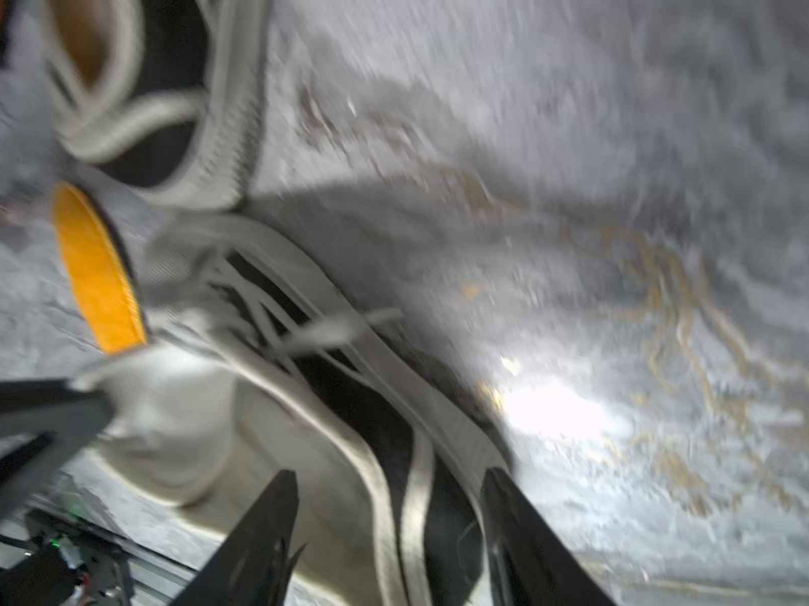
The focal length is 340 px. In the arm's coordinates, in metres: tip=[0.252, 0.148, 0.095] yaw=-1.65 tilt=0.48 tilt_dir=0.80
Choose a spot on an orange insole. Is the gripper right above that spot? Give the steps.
Orange insole: at (94, 273)
Going straight down, the gripper lands at: (458, 374)
Error right in the image ≈ -0.295 m
Error up in the image ≈ 0.037 m
Image right, in the arm's axes = (cos(yaw), sin(yaw)) = (cos(-1.65), sin(-1.65)) = (-0.079, -0.997)
Image up, in the arm's axes = (-sin(yaw), cos(yaw)) = (0.997, -0.079)
Move = error right · image right + error up · image up = -0.295 · (-0.079, -0.997) + 0.037 · (0.997, -0.079) = (0.060, 0.291) m
New position = tip + move = (0.252, 0.148) + (0.060, 0.291) = (0.312, 0.439) m
Distance to move = √(0.060² + 0.291²) = 0.297 m
Lined up (within 0.02 m)? 0.297 ≥ 0.02, so no
